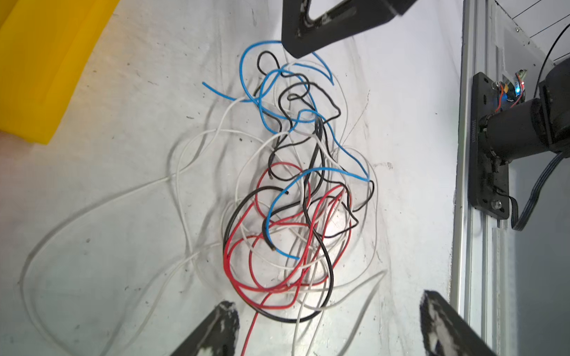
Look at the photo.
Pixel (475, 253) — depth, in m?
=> Roughly 0.254m from the viewpoint.
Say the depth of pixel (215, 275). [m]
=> Its depth is about 0.166m.
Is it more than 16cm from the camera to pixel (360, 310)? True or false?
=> True
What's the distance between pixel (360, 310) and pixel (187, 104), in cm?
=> That's roughly 20.4cm.
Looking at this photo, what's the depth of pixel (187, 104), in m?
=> Roughly 0.179m.
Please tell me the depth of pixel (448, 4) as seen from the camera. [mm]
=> The depth is 325mm.
